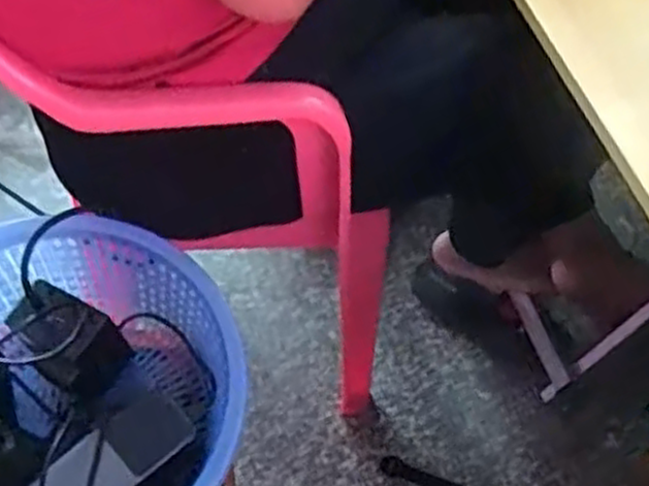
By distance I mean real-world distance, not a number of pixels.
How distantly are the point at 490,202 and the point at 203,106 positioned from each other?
458 millimetres

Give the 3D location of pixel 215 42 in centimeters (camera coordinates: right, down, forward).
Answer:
(-8.2, -14.8, 61.1)

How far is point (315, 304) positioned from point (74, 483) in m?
0.566

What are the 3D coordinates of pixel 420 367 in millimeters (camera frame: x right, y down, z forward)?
(126, 166, 1038)

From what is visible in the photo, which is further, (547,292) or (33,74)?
(547,292)

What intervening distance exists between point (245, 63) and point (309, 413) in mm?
507

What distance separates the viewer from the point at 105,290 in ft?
2.122

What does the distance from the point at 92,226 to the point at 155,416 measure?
15.2 centimetres

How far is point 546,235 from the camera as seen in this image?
993 mm

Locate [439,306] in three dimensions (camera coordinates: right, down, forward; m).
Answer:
(0.157, 0.090, 1.089)

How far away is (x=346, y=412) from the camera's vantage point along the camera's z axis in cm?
99.0

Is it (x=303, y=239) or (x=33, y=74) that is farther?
(x=303, y=239)

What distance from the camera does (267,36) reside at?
616 mm

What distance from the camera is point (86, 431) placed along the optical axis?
1.946 ft

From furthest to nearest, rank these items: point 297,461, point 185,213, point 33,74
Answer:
point 297,461
point 185,213
point 33,74

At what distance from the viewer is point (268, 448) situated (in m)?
0.957

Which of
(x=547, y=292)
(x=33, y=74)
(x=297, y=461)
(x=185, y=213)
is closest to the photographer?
(x=33, y=74)

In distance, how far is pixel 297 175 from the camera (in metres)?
0.702

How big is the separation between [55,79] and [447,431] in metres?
0.633

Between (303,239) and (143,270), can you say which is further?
(303,239)

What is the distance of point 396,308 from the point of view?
43.13 inches

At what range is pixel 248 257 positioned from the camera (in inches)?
45.20

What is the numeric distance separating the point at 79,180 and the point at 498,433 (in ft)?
1.972
